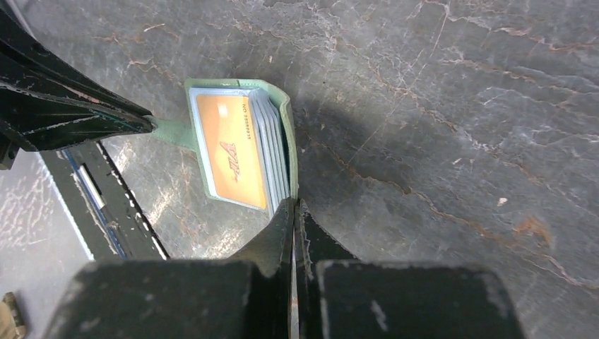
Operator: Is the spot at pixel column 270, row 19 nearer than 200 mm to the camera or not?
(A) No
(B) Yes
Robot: (A) No
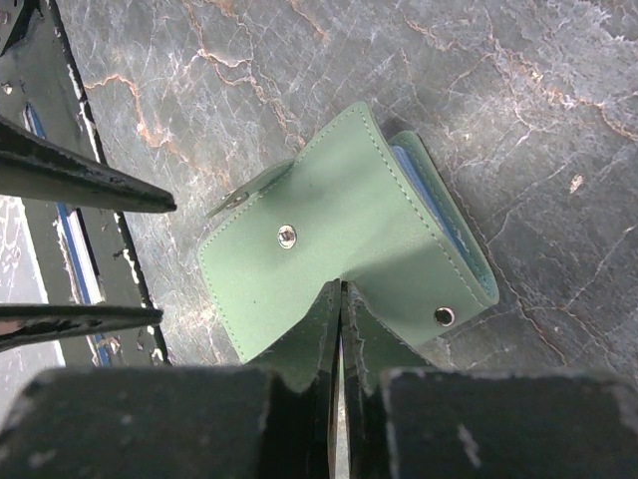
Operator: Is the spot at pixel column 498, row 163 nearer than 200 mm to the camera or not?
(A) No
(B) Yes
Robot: (B) Yes
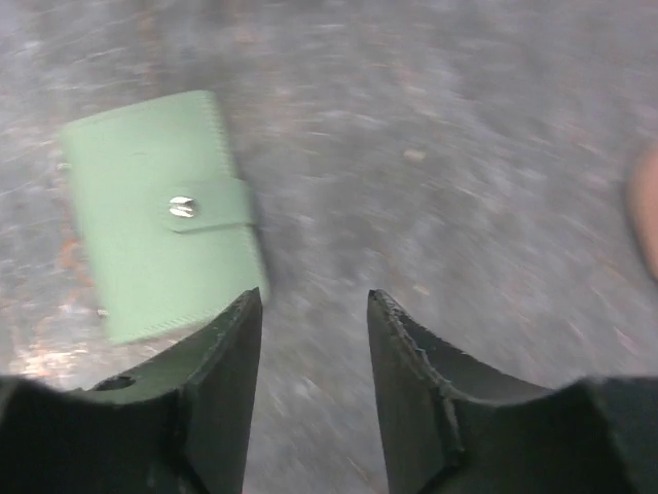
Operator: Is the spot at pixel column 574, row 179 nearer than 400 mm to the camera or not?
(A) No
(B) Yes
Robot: (B) Yes
